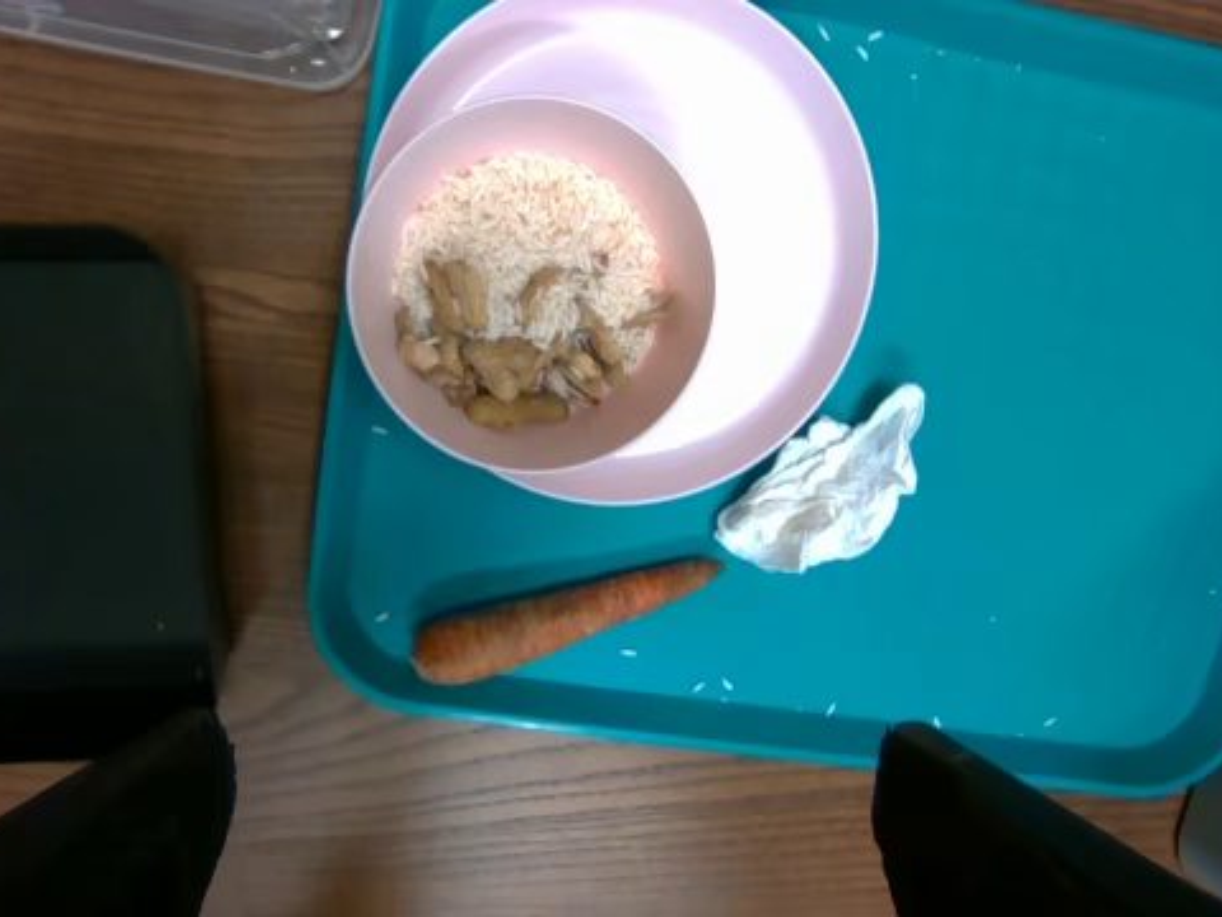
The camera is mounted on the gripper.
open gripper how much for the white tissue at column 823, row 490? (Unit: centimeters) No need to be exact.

5 cm wide.

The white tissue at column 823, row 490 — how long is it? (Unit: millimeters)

That's around 91 mm.

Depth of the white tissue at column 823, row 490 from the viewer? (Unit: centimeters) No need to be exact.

It's about 32 cm away.

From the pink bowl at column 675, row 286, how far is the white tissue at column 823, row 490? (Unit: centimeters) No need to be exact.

About 10 cm.

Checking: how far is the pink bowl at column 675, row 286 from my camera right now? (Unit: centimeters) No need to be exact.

Roughly 29 cm.

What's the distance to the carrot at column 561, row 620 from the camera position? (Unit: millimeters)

The camera is 322 mm from the carrot at column 561, row 620.

